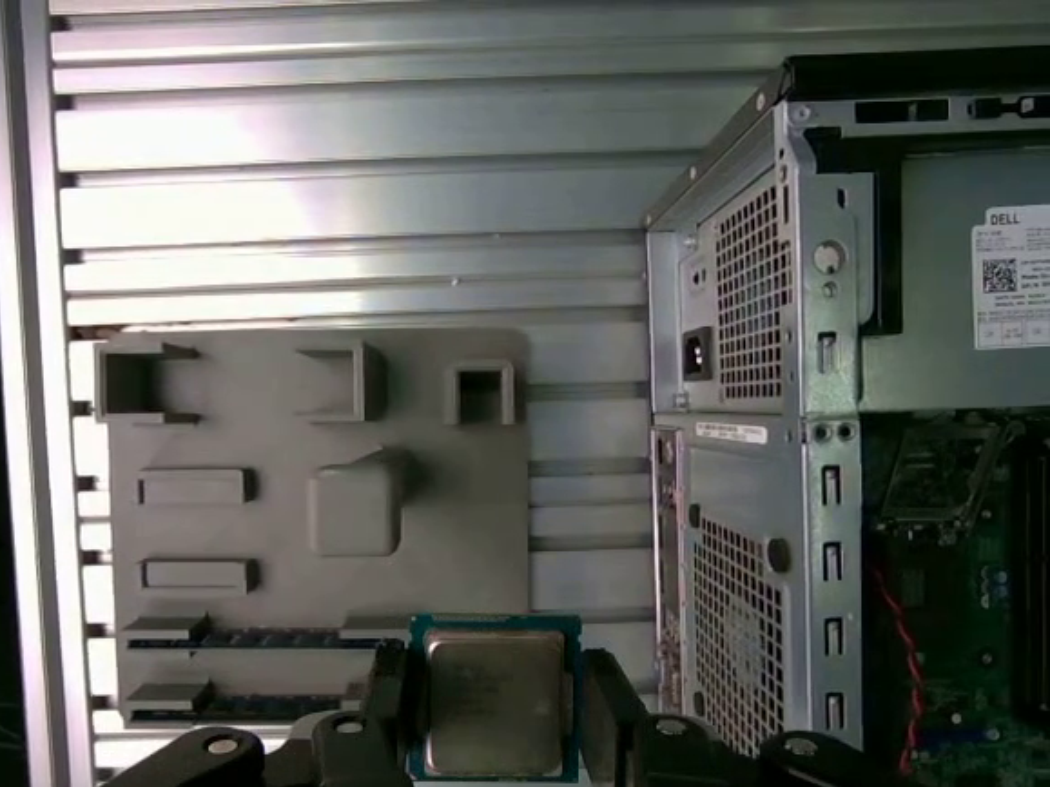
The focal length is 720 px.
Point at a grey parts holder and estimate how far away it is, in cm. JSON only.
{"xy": [318, 499], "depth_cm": 23.3}
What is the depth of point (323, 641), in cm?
35.9
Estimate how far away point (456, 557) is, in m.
0.375
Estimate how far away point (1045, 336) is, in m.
0.217
